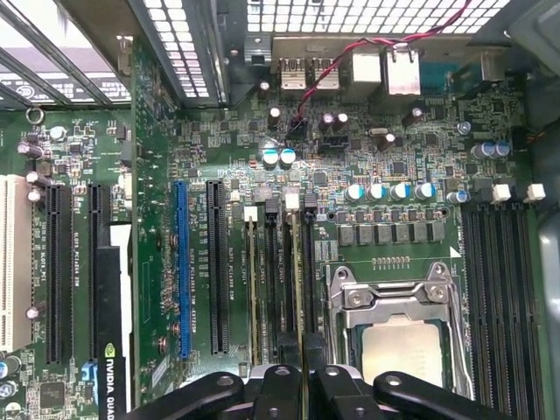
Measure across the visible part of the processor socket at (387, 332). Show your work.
Real size ≈ 7.4 cm
Opposite edges: (328, 334), (461, 330)
Size in pixels = √((461 - 328)² + (334 - 330)²) = 133 px
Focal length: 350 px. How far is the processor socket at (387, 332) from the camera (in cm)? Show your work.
Distance from the camera = focal length × real size / size in pixels = 350 × 7.4 / 133 = 19.5 cm
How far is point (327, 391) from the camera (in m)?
0.101
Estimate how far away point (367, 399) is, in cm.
9.4
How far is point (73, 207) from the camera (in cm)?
18.4
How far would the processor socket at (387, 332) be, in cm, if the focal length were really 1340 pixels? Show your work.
Distance from the camera = focal length × real size / size in pixels = 1340 × 7.4 / 133 = 74.6 cm
